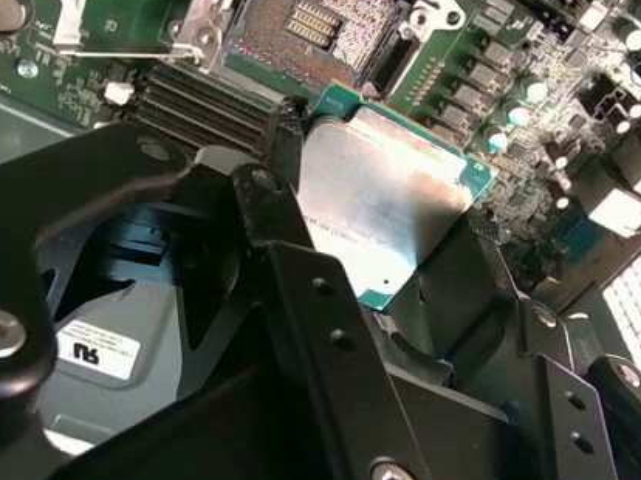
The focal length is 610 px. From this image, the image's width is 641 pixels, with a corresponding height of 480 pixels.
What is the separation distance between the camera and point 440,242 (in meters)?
0.153

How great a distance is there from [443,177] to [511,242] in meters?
0.174

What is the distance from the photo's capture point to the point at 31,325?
65mm

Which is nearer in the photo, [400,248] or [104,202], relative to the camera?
[104,202]

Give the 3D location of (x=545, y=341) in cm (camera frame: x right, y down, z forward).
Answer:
(4.2, 1.9, 11.4)

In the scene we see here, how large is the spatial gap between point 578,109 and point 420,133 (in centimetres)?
14.9

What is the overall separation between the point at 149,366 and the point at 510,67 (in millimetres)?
181

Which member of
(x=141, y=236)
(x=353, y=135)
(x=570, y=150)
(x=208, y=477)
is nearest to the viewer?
(x=208, y=477)

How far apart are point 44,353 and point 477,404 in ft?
0.205

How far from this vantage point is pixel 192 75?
0.256 m

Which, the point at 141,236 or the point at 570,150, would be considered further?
the point at 570,150

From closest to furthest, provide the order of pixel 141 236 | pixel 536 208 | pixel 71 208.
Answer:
pixel 71 208
pixel 141 236
pixel 536 208

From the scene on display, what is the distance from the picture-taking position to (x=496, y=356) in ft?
0.375

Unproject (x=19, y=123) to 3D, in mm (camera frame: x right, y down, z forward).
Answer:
(-129, -50, 262)

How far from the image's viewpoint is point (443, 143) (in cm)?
14.4

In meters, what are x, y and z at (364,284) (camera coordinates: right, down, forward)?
(0.012, 0.012, 0.162)

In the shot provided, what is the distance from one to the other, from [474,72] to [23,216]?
8.02 inches

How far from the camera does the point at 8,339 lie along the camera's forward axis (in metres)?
0.063

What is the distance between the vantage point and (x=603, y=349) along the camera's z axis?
25.7cm

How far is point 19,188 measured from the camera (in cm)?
8.3

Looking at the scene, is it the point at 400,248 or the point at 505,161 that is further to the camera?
the point at 505,161

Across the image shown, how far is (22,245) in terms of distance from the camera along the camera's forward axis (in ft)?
0.244

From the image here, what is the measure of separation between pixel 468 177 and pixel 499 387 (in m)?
0.057
